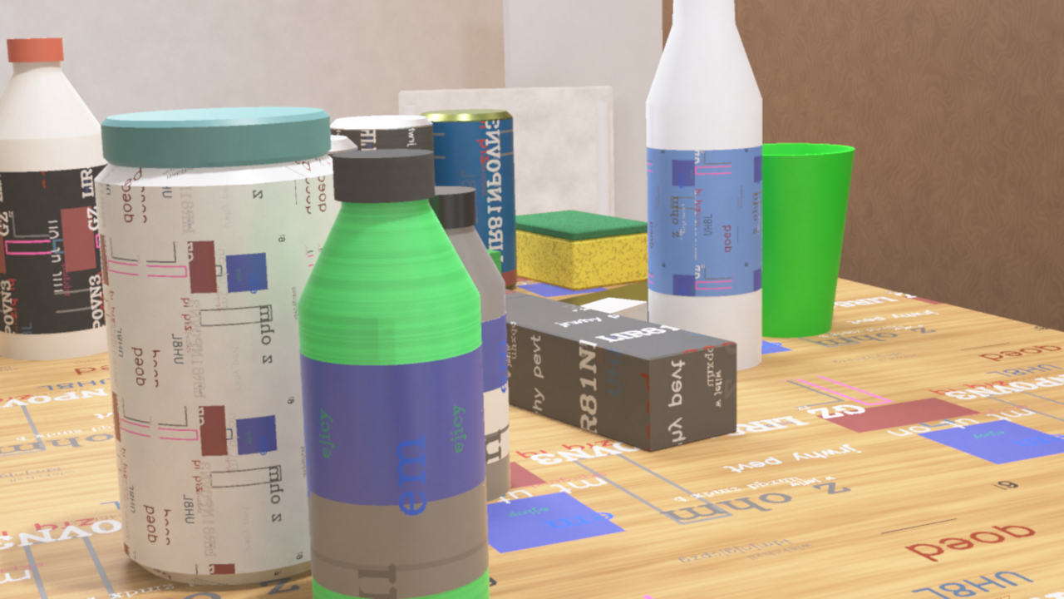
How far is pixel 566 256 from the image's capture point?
102.0cm

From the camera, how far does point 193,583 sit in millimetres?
496

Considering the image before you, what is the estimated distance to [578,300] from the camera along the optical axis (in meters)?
0.938

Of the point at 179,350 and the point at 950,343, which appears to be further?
the point at 950,343

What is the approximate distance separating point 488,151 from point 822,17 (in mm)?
344

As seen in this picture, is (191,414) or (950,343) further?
(950,343)

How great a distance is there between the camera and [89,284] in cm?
84.8

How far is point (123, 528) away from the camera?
0.509 metres

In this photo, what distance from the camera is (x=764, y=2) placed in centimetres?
125.4

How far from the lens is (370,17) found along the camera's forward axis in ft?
13.429

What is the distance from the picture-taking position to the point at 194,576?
0.490m

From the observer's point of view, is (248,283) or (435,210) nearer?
(248,283)

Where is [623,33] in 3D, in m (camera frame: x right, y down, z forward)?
(0.187, -0.542, 3.052)

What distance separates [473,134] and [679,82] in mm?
257

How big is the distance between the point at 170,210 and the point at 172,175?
0.011 meters

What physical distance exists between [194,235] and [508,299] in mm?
314

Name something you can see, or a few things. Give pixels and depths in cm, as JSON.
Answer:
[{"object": "jar", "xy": [211, 332], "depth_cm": 47.3}, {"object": "bottle", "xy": [48, 211], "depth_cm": 83.0}]

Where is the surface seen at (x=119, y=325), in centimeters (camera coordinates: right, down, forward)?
(-13.4, 0.9, 48.6)
